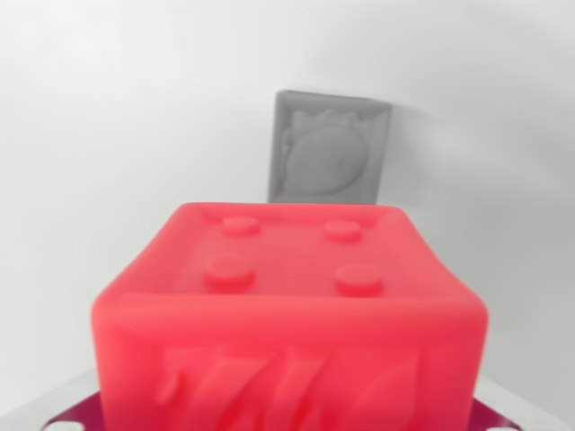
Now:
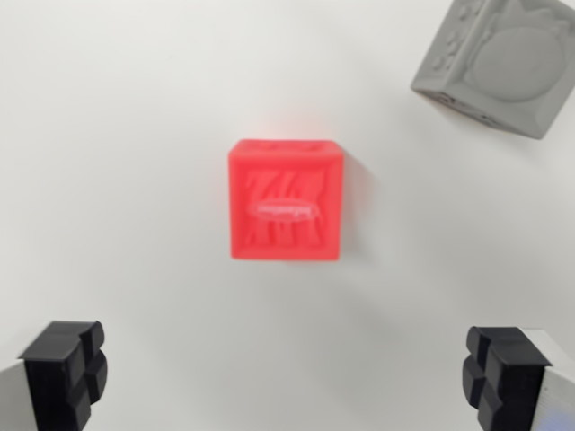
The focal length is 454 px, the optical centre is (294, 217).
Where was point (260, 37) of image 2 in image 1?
[128, 187]
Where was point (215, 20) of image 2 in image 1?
[86, 187]
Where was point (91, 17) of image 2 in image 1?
out of view
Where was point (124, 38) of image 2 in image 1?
[21, 226]
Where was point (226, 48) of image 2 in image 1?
[105, 204]
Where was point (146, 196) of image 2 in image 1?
[90, 341]
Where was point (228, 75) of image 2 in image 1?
[115, 225]
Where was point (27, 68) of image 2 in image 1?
out of view
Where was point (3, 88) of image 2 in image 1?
out of view
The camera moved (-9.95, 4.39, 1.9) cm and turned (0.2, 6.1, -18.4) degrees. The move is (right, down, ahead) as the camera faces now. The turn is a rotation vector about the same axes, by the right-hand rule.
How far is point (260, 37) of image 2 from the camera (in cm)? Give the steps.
Match in image 1: (128, 187)
Lens distortion: small
Without the rotation = (128, 187) rotated by (-0.2, -6.1, 18.4) degrees = (91, 126)
Shift in x = 91 - 260 = -169 px
Pixels from centre = 91 - 294 = -203 px
Depth = (focal length * move right - pixels from centre * move ahead) / shift = (454 * (-9.95) - (-203) * 1.9) / (-169) = (-4517.3 - (-385.7)) / (-169) = -4131.6 / (-169) = 24.4 cm
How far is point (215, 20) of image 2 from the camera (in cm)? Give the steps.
Match in image 1: (86, 187)
Lens distortion: small
Without the rotation = (86, 187) rotated by (-0.2, -6.1, 18.4) degrees = (47, 111)
Shift in x = 47 - 215 = -168 px
Pixels from centre = 47 - 294 = -247 px
Depth = (focal length * move right - pixels from centre * move ahead) / shift = (454 * (-9.95) - (-247) * 1.9) / (-168) = (-4517.3 - (-469.3)) / (-168) = -4048 / (-168) = 24.1 cm
